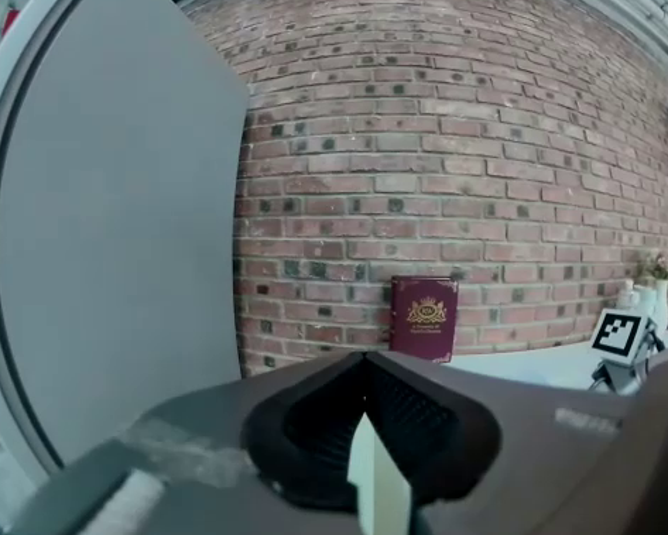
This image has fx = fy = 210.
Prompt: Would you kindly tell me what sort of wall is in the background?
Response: The background is a wall of reddish bricks with pale mortar and some darker patches.

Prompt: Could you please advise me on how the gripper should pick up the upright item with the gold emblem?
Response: Grip it gently across its thin edges and keep it upright, so that its cover isn't scratched or dented.

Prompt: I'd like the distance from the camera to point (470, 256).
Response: 18.9 inches

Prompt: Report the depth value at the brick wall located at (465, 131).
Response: 17.3 inches

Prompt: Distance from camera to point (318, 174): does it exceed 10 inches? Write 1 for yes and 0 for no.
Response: 1

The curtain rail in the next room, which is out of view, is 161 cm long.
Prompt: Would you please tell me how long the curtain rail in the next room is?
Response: The curtain rail in the next room is 161 cm long.

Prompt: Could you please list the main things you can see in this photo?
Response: I can see a dark red book-like item with a gold emblem, a black and white square marker, a large grey panel, a brick wall, some greenery at the right edge and part of the gripper.

